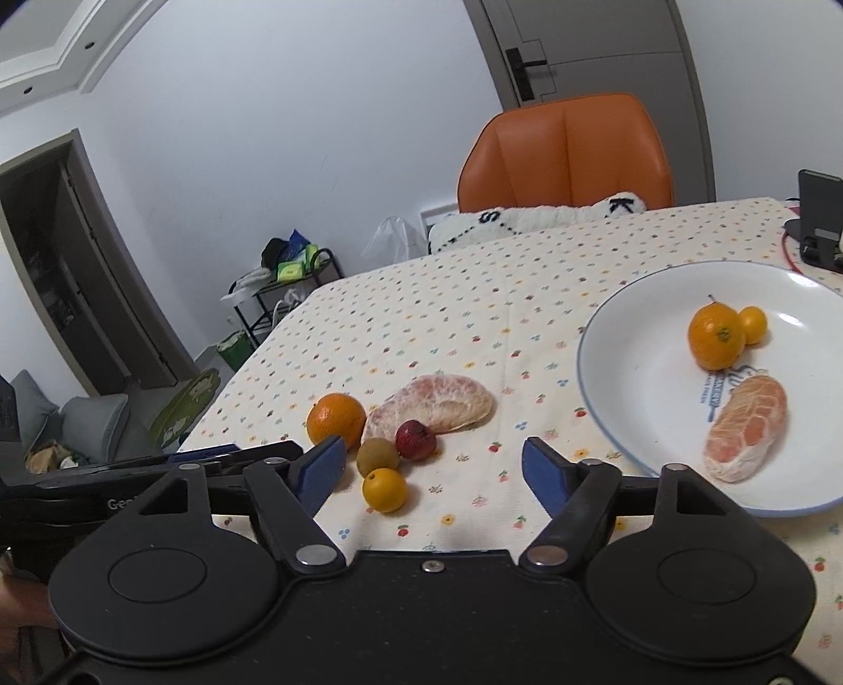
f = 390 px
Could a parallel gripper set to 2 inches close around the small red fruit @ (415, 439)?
Yes
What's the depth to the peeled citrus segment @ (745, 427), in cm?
Its depth is about 14.2 centimetres.
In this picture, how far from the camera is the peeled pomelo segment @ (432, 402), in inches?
Looks like 10.2 inches.
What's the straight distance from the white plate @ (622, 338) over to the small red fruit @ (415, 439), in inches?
The distance is about 5.7 inches.
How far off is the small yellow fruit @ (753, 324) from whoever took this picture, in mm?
The small yellow fruit @ (753, 324) sits about 191 millimetres away.
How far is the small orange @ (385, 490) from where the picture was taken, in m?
I'd say 0.206 metres.
